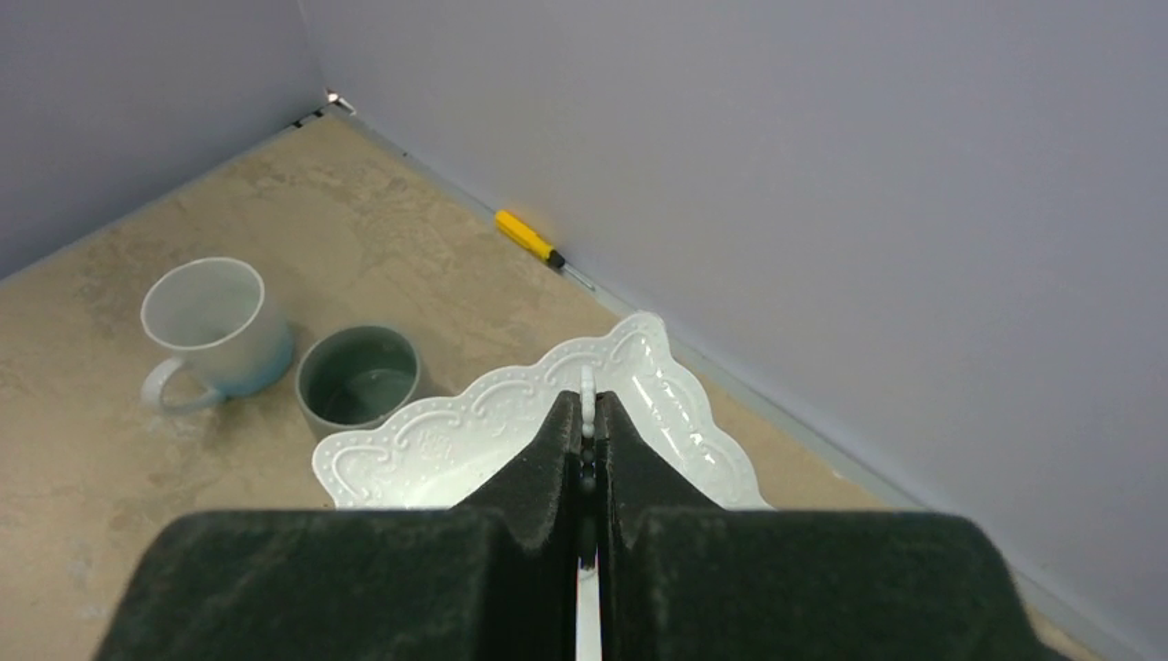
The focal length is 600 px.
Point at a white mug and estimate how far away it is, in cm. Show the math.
Position in the image: (212, 320)
Endpoints: (186, 264), (225, 396)
Size in the image = √((225 − 186)² + (396 − 264)²) = 138 px
Real size ≈ 11.0 cm
Distance = focal length × real size ÷ size in the image = 600 × 11.0 ÷ 138 = 47.8 cm
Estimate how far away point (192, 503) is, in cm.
46.0
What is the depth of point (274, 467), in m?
0.48
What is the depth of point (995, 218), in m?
0.35
